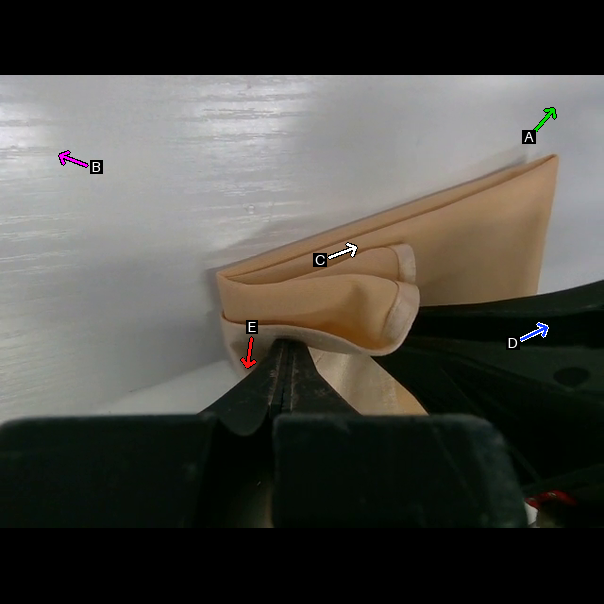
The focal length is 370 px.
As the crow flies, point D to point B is 6 inches.
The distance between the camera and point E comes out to 6 inches.
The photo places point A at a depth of 7 inches.
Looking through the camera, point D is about 5 inches away.
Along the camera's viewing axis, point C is 6 inches out.
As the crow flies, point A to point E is 7 inches.
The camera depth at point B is 4 inches.
